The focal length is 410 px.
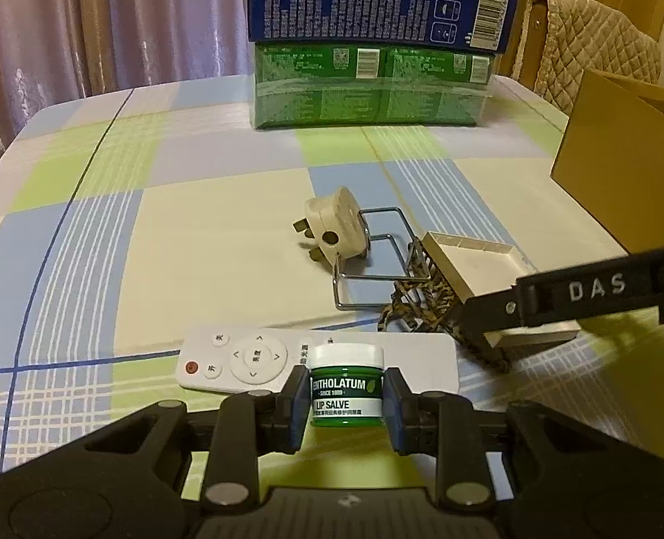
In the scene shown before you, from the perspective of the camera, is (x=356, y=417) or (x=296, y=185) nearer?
(x=356, y=417)

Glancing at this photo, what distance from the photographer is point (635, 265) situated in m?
0.107

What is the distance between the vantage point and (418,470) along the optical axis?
0.176 meters

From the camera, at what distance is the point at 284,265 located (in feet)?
0.885

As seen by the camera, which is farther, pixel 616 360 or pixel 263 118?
pixel 263 118

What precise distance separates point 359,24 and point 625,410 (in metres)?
0.383

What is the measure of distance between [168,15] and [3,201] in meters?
1.061

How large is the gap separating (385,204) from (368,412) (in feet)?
0.711

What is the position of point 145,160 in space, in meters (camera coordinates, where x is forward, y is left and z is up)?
(0.358, 0.178, 0.105)

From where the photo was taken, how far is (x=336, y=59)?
1.195 ft

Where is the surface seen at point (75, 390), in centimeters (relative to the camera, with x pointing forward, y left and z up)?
(19.0, 14.3, -6.6)

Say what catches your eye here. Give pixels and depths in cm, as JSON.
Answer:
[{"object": "bench", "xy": [181, 234], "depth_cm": 28.6}, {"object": "remote", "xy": [247, 359], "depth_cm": 20.5}, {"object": "green lip salve jar", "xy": [346, 386], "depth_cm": 13.7}]

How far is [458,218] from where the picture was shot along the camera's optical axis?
12.52 inches

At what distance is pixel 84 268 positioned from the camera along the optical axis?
255mm

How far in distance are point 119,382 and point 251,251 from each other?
0.407ft

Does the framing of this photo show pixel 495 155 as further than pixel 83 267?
Yes

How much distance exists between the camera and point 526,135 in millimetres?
455

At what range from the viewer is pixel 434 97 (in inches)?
16.18
